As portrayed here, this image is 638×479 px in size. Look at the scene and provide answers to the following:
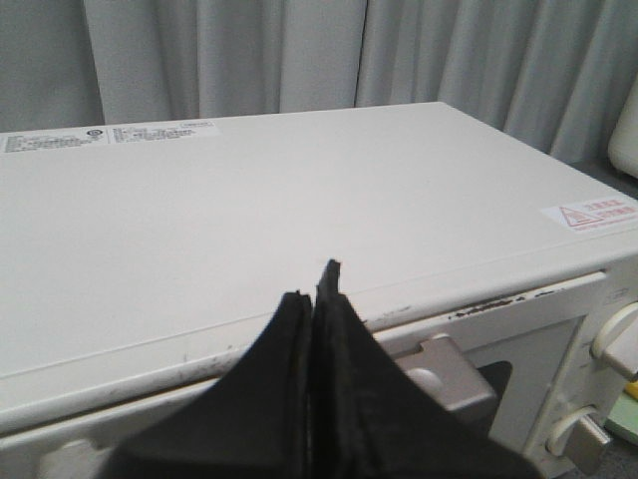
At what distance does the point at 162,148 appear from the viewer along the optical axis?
27.9 cm

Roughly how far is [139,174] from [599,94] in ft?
2.483

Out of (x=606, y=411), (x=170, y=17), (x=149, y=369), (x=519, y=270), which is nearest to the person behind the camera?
(x=149, y=369)

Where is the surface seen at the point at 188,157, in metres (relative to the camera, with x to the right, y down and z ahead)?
(-0.073, -0.033, 0.272)

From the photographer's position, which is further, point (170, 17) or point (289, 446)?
point (170, 17)

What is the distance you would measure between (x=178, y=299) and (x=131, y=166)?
11.7cm

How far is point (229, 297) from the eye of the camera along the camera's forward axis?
0.546ft

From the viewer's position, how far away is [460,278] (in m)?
0.184

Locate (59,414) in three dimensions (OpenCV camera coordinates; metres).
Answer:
(-0.068, 0.052, 0.130)

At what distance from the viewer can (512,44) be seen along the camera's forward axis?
65.2 centimetres

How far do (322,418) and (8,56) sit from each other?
0.456 m

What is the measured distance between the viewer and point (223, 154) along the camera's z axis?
0.912ft

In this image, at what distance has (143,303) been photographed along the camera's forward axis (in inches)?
6.35

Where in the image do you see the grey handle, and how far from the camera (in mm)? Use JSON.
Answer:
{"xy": [454, 374], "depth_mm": 158}

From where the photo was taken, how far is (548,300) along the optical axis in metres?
0.197

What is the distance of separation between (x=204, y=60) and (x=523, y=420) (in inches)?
15.88

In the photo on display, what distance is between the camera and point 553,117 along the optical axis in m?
0.757

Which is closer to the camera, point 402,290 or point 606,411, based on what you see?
point 402,290
